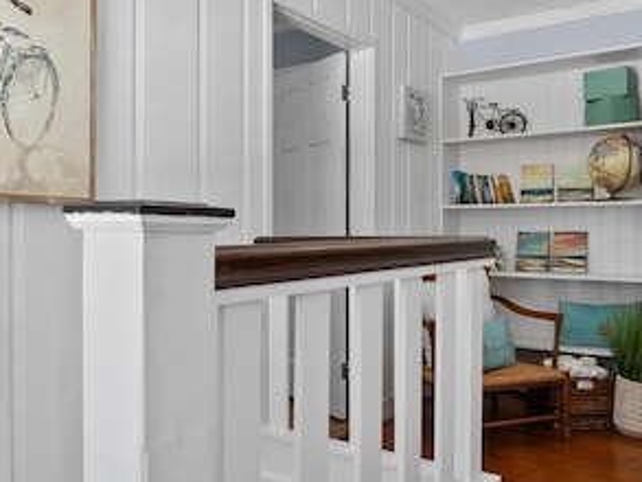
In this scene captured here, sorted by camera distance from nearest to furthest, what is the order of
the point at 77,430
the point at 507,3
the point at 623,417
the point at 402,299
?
the point at 402,299, the point at 77,430, the point at 623,417, the point at 507,3

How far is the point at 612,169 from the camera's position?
348 cm

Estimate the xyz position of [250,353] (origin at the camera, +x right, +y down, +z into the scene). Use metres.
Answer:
(-0.11, 0.19, 1.04)

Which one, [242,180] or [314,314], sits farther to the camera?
[242,180]

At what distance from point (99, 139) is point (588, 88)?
2803 mm

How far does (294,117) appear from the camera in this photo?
371cm

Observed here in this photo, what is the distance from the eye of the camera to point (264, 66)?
260 cm

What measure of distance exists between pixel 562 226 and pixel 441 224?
0.74m

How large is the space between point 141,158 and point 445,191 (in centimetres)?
237

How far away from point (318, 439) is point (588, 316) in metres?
2.92

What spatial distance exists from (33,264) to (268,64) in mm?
1293

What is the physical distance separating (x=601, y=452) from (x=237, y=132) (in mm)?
2204

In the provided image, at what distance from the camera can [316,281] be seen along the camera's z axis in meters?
1.15

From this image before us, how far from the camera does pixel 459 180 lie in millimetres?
3947

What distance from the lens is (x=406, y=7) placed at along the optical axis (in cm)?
361

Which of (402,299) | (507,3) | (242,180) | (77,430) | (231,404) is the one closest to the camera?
(231,404)

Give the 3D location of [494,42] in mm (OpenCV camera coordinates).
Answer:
(1151, -1312, 4088)

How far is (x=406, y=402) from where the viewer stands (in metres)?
1.56

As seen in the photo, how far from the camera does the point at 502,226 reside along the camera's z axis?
4.03 metres

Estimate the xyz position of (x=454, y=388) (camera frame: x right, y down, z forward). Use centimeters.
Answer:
(41, 45, 190)

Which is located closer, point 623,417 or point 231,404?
point 231,404

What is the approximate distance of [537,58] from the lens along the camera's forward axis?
3.84 m

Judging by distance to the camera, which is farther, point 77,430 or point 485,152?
point 485,152
